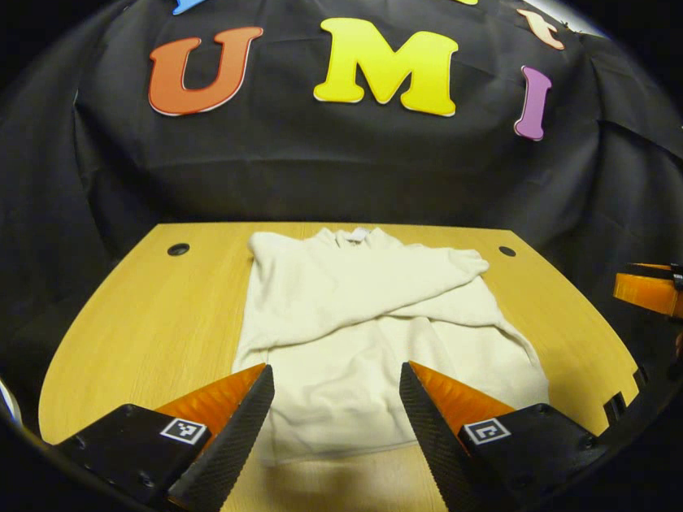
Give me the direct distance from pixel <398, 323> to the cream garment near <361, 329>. 2.1 inches.
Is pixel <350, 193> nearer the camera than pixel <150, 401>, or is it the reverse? Pixel <150, 401>.
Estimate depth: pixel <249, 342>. 11.6 inches.
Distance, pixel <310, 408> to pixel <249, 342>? 4.8 inches.
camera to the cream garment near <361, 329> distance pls 13.1 inches.
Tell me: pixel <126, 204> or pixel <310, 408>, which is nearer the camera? Pixel <310, 408>.
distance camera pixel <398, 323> 13.6 inches.
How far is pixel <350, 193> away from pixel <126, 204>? 25.2 inches.
